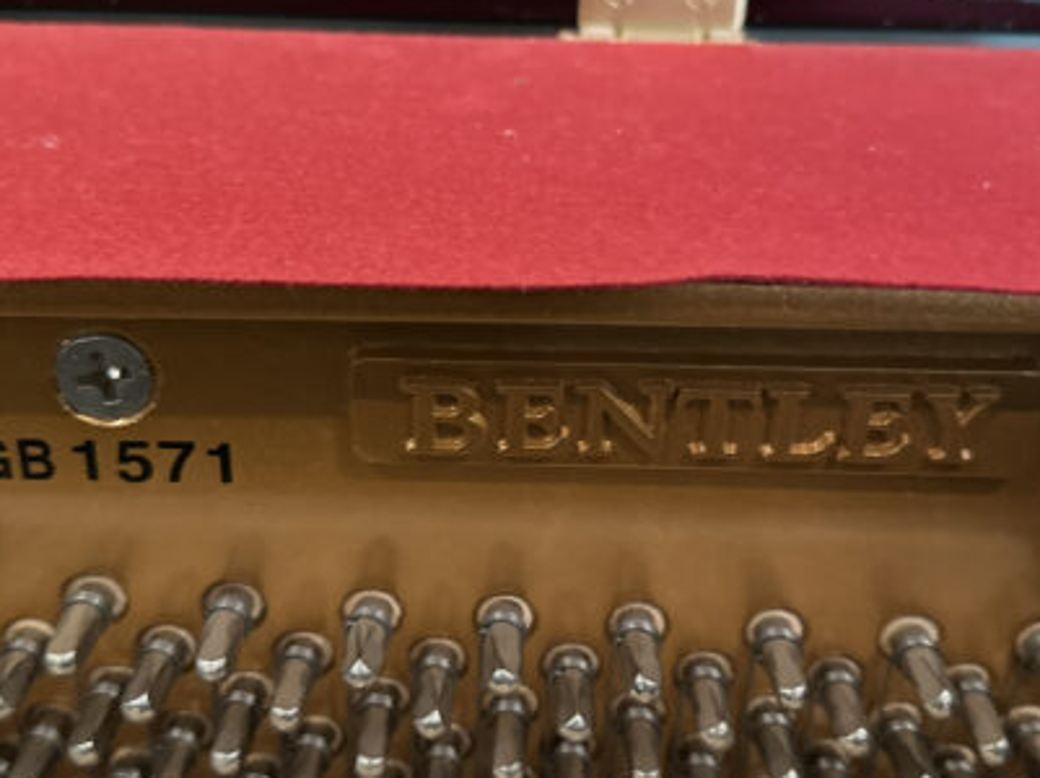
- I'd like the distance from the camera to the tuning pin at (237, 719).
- about 42.3cm
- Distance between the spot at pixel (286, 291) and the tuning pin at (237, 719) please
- about 10.4cm
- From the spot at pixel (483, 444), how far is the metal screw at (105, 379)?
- about 7.4cm
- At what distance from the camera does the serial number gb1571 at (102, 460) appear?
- about 41.0cm
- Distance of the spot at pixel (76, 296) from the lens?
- about 36.9cm
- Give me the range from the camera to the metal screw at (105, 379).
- about 39.7cm
